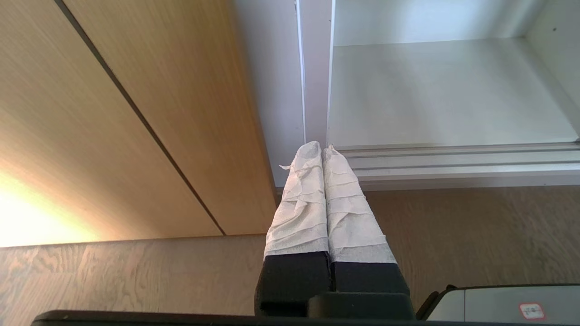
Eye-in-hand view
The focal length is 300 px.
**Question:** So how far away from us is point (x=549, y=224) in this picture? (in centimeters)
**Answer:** approximately 80.7 cm

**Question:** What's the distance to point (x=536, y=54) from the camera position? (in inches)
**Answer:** approximately 42.2 in

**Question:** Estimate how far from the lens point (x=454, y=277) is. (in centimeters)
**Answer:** approximately 74.6 cm

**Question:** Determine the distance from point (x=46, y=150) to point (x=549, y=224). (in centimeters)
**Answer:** approximately 117.0 cm

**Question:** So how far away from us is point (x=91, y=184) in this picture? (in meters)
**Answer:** approximately 0.550 m

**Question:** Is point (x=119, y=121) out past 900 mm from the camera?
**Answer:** nope

